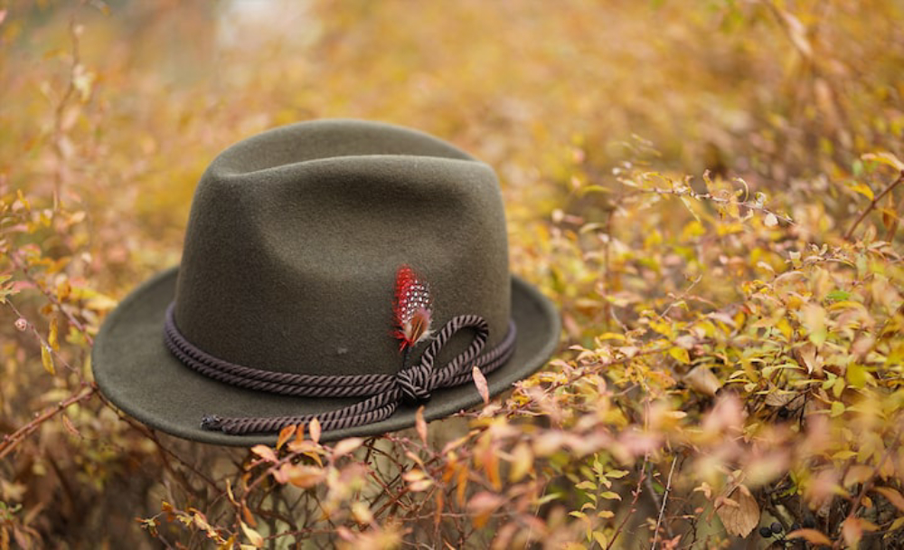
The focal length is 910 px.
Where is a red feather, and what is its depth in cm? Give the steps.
Location: (411, 308)
Opposite edges: (409, 267), (412, 346)
Size in pixels = sqrt((412 - 409)**2 + (346 - 267)**2) = 79 px
Actual size ~ 4.4 cm
Distance from the camera = focal length * actual size / size in pixels = 910 * 4.4 / 79 = 50.7 cm
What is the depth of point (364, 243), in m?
0.519
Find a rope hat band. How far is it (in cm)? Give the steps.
Location: (348, 384)
Opposite edges: (185, 365), (505, 362)
Size in pixels = sqrt((505 - 185)**2 + (365 - 362)**2) = 320 px
Actual size ~ 18.0 cm
Distance from the camera = focal length * actual size / size in pixels = 910 * 18.0 / 320 = 51.2 cm
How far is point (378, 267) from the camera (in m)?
0.513
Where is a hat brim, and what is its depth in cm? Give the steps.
Location: (200, 394)
Opposite edges: (95, 376), (550, 355)
Size in pixels = sqrt((550 - 95)**2 + (376 - 355)**2) = 455 px
Actual size ~ 27.5 cm
Distance from the camera = focal length * actual size / size in pixels = 910 * 27.5 / 455 = 55.0 cm
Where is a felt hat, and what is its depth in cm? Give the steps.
Location: (327, 294)
Opposite edges: (92, 359), (504, 243)
Size in pixels = sqrt((504 - 92)**2 + (359 - 243)**2) = 428 px
Actual size ~ 24.5 cm
Distance from the camera = focal length * actual size / size in pixels = 910 * 24.5 / 428 = 52.1 cm
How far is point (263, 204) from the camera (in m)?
0.509
